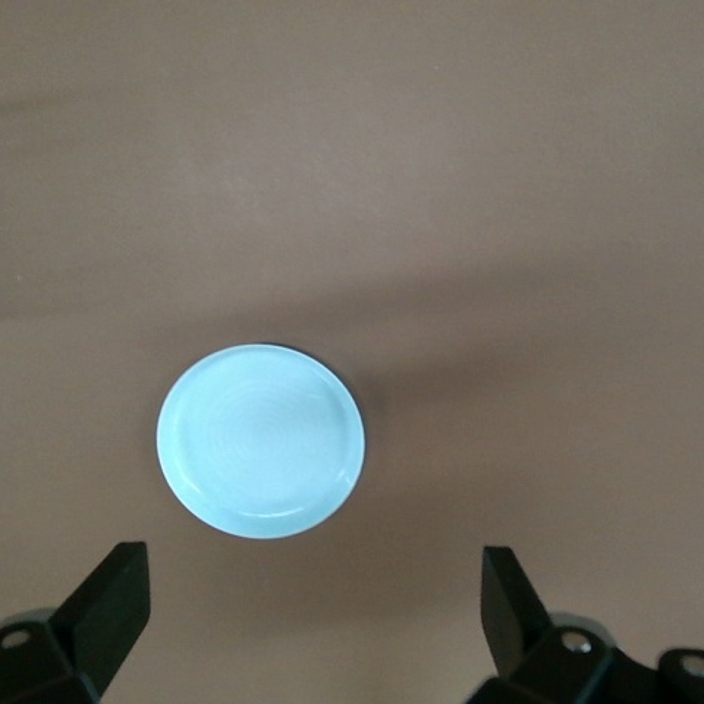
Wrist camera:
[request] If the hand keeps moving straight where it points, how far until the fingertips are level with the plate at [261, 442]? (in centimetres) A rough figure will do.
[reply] 36 centimetres
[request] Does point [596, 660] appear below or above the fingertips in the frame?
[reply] below
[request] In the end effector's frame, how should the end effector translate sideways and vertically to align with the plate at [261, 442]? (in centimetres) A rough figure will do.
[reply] left by 8 centimetres / down by 6 centimetres
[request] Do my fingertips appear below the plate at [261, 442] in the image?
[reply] yes
